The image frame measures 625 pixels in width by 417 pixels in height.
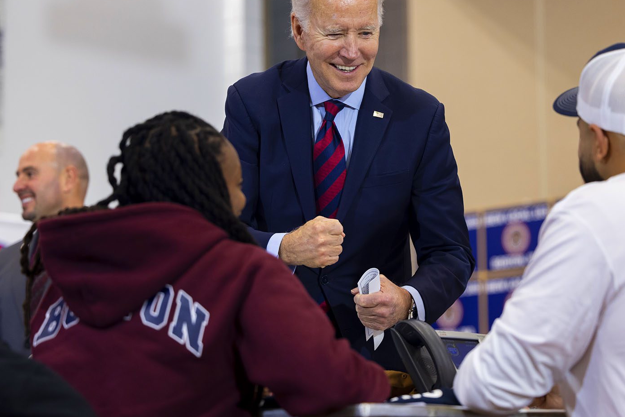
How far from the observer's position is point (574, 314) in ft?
4.43

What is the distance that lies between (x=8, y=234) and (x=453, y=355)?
3.10 m

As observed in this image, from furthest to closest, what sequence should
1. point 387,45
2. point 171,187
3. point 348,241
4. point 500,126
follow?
point 387,45 > point 500,126 > point 348,241 > point 171,187

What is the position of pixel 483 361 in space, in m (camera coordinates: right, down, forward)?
(0.27, 0.24, 1.40)

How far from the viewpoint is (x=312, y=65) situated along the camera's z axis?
228 centimetres

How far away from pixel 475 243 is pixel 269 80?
473cm

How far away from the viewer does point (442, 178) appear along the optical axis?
228 centimetres

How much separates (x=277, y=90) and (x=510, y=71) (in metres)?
5.21

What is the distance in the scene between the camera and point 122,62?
233 inches

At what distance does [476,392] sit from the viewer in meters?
1.38

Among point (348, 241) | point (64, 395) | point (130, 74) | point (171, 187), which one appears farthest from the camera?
point (130, 74)

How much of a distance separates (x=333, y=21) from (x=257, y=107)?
301 mm

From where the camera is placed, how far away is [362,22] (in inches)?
86.0

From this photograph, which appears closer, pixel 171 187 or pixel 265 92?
pixel 171 187

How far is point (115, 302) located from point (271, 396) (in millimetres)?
300

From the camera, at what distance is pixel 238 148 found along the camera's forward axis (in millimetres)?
2276

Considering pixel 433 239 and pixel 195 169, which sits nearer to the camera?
pixel 195 169

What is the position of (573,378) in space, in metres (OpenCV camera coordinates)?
(0.42, 0.28, 1.43)

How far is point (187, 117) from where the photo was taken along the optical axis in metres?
1.54

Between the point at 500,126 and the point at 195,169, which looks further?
the point at 500,126

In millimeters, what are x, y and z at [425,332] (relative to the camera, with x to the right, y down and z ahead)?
(211, 233, 1674)

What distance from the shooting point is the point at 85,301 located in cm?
135

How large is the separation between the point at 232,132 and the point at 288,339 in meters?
1.08
